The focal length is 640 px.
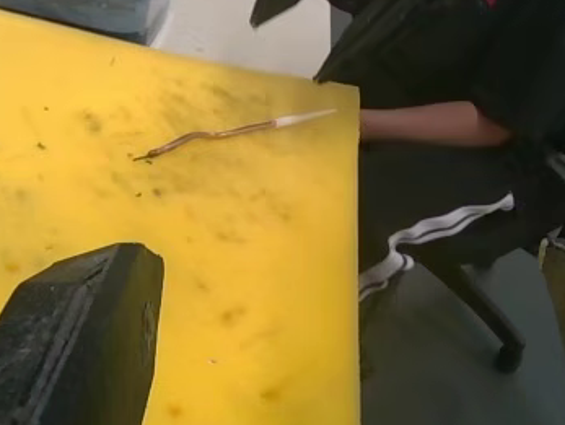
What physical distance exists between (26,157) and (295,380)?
15.4 cm

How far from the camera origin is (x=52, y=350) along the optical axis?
2.54 inches

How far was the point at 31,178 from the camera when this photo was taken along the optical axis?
0.884 feet

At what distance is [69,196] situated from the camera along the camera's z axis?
0.266m

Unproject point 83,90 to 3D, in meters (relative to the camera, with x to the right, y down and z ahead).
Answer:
(-0.104, -0.064, 0.337)

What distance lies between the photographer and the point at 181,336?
0.726 feet

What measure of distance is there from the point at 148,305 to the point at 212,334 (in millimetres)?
137

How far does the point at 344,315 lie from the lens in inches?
9.80

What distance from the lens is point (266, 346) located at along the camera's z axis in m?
0.227

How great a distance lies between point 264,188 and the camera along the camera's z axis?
0.304 meters

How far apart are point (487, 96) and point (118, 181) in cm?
71.4

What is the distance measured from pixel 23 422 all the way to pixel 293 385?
16.6cm

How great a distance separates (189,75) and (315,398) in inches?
8.90

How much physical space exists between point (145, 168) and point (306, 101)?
126 mm

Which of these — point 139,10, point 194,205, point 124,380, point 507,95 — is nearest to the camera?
point 124,380

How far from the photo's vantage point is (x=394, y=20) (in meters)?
0.341

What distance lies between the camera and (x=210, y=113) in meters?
0.348

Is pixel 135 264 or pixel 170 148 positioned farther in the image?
pixel 170 148

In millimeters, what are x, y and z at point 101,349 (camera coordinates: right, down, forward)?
(-19, 14, 68)

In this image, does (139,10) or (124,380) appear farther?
(139,10)

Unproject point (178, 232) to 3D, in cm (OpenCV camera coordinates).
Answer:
(-4.3, 0.8, 26.4)

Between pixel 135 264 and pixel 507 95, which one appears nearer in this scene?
pixel 135 264

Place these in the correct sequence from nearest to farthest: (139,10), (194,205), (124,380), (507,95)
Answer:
(124,380) → (194,205) → (139,10) → (507,95)
